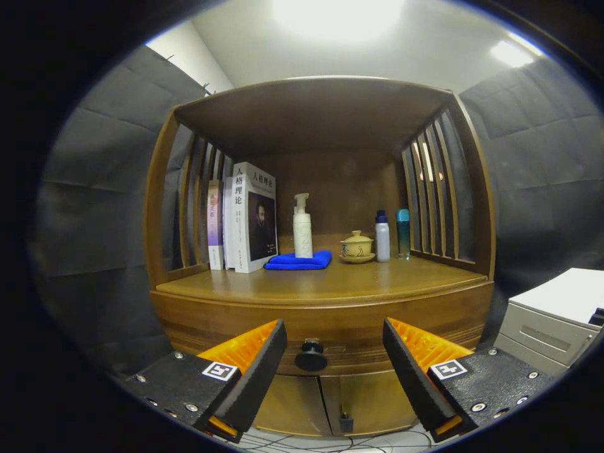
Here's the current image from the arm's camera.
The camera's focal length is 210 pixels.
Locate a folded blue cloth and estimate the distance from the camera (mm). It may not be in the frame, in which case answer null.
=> (297,261), 440 mm
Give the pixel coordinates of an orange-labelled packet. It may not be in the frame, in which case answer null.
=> null
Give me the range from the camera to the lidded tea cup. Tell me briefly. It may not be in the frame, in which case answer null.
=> Estimated at 453 mm.
